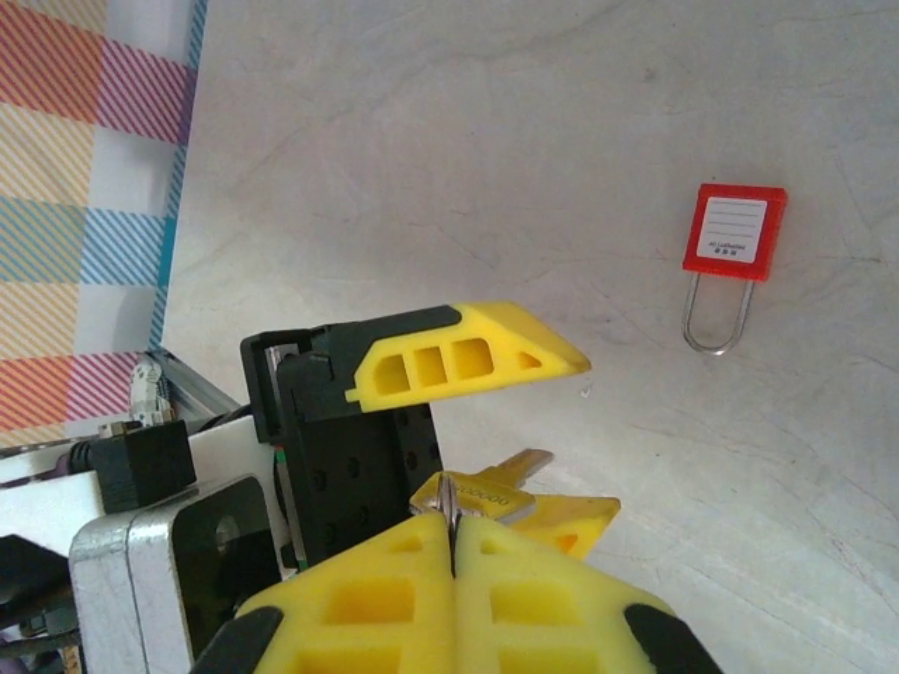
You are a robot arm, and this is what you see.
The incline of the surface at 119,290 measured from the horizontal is 90 degrees.
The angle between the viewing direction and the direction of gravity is 36 degrees.
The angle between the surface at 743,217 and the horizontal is 1 degree.
